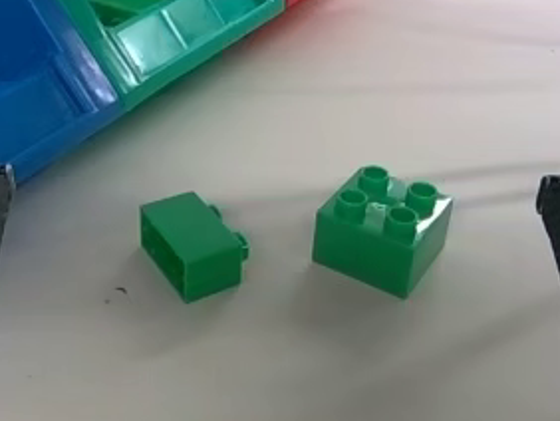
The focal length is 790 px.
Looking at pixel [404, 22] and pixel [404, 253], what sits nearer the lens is pixel [404, 253].
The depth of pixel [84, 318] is 22.5 centimetres.
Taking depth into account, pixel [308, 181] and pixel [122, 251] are 7.5 centimetres apart.
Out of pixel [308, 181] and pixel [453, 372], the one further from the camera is pixel [308, 181].
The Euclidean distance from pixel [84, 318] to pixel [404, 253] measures 9.4 centimetres.
